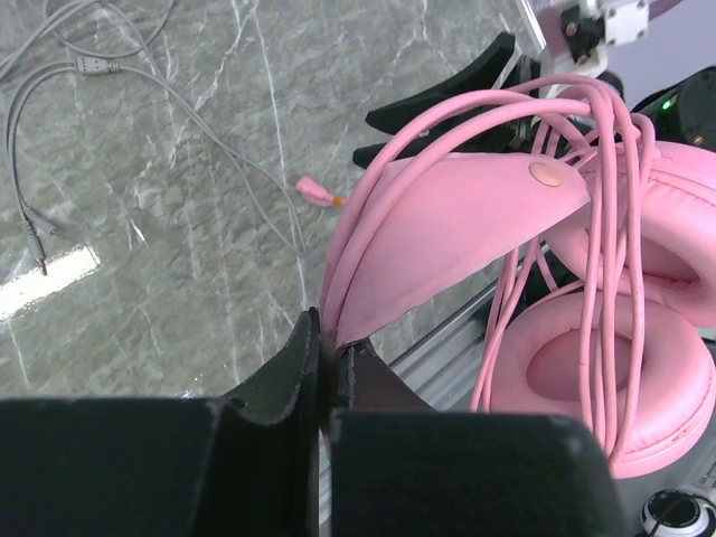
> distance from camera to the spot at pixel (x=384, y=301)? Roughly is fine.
0.12 metres.
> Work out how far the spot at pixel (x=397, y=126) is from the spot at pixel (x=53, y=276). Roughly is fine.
0.32 metres.
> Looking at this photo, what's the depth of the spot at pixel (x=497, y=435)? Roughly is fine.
0.03 metres.
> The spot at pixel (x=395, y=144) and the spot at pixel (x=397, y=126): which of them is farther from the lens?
The spot at pixel (x=397, y=126).
